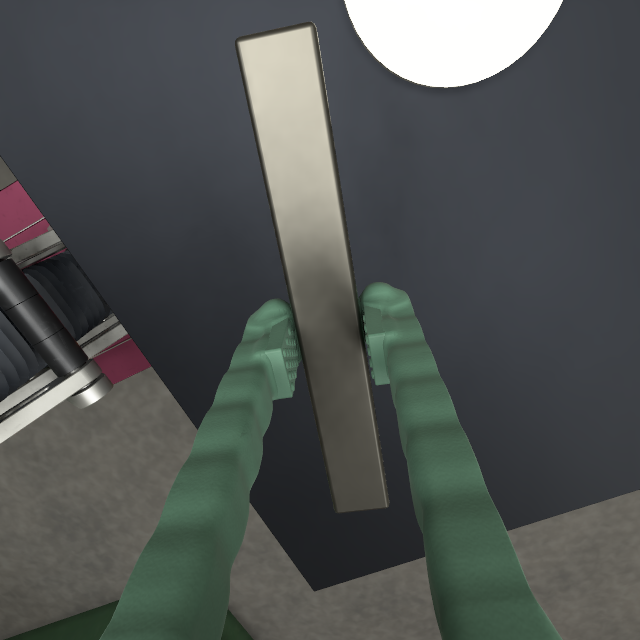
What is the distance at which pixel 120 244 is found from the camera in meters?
0.449

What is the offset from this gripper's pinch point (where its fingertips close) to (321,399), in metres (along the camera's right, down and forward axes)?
(-0.004, 0.029, -0.003)

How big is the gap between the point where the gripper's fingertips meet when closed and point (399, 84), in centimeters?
30.0

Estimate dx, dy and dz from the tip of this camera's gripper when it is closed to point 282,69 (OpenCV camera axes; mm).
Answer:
(-15, -74, -44)

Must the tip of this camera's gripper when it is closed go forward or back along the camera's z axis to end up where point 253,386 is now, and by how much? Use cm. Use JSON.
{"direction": "back", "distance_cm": 5.1}

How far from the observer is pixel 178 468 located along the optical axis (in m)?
1.552

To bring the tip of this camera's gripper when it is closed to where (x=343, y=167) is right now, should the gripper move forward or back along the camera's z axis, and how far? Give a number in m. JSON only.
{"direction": "forward", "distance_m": 0.239}

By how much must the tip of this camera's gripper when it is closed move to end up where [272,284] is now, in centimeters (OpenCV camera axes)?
(-5.3, -3.8, 28.5)

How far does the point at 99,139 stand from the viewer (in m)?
0.412

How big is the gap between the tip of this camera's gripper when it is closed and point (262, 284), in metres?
0.295

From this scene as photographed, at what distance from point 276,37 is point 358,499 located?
0.170 m

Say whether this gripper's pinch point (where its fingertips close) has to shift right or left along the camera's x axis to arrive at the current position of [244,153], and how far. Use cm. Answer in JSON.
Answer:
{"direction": "left", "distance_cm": 7.3}

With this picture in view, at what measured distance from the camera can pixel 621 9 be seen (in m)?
0.358

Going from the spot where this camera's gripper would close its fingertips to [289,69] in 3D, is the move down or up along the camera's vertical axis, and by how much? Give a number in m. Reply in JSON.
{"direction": "up", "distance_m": 0.074}

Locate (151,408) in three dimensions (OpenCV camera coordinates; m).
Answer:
(-0.550, 0.289, 1.461)

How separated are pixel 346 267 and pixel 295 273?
0.017m

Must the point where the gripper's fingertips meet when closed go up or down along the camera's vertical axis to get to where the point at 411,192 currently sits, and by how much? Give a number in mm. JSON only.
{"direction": "up", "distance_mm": 121}

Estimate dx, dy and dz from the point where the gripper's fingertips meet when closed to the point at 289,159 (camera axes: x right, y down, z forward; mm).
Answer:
(-14, -51, -35)

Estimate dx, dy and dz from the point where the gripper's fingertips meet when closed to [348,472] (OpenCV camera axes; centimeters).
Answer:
(0.8, 6.1, 1.0)
